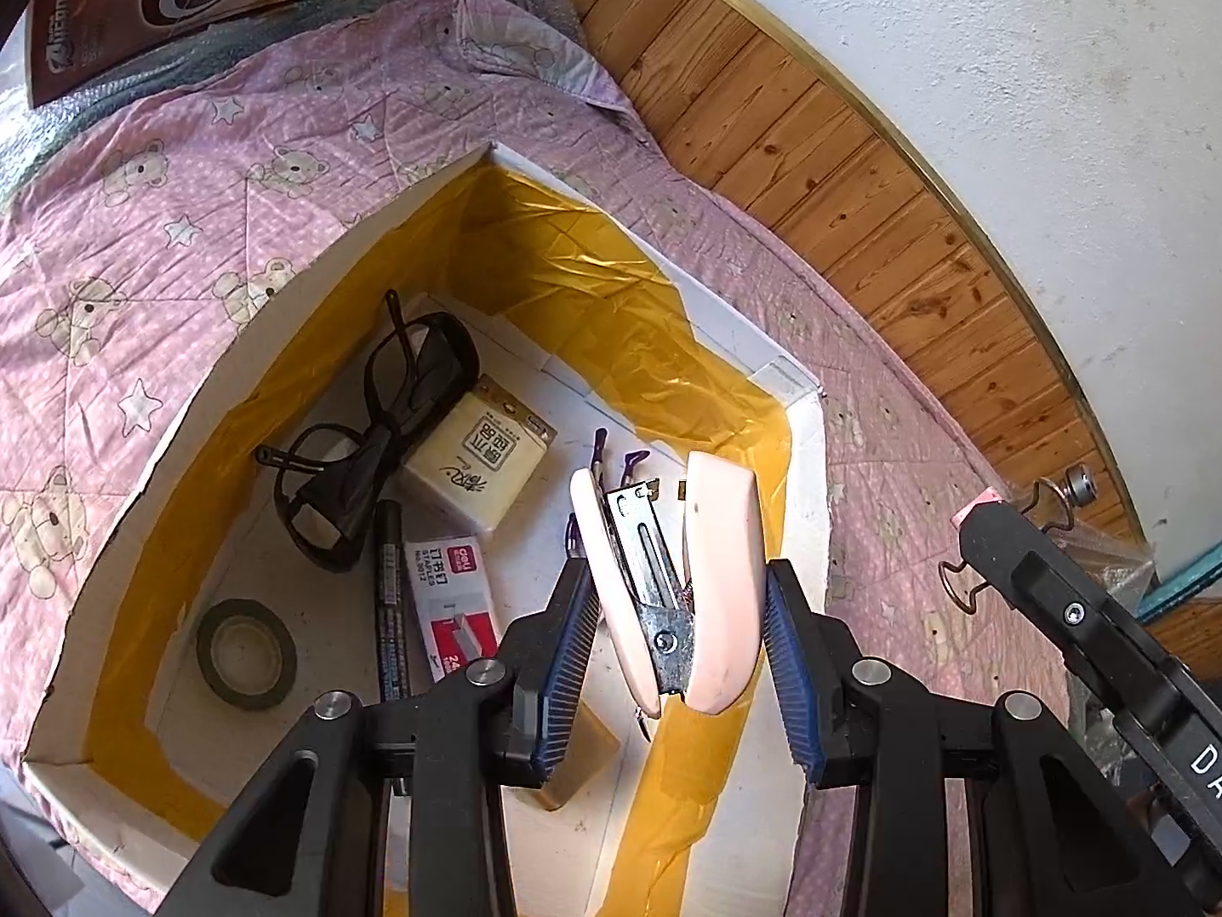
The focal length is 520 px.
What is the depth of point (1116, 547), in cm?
79.0
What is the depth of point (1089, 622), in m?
0.09
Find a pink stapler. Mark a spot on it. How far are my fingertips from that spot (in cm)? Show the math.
Where the fingertips would meet: pixel (676, 573), depth ≈ 13.1 cm
Pink stapler: pixel (693, 638), depth ≈ 10.6 cm
Ahead = object depth - fingertip depth = 10.6 - 13.1 = -2.5 cm
Right of the fingertips ≈ 0.4 cm
Down from the fingertips ≈ 0.8 cm
Straight-line distance = √(ahead² + right² + down²) = √((-2.5)² + 0.4² + 0.8²) = 2.7 cm
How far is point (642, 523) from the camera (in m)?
0.12
